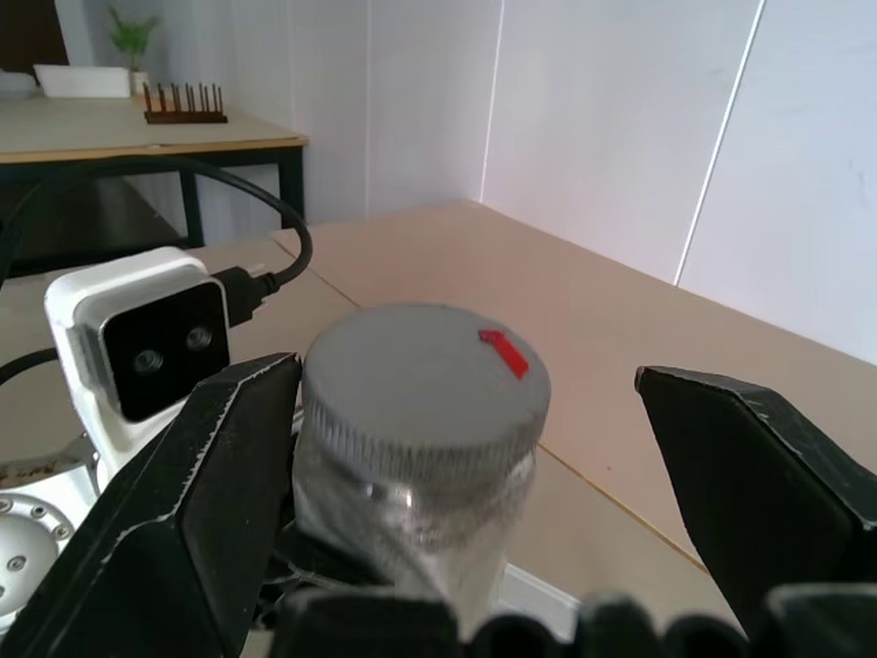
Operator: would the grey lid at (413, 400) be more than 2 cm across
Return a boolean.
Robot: True
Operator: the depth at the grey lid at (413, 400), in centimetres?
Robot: It's roughly 9 cm from the lens.
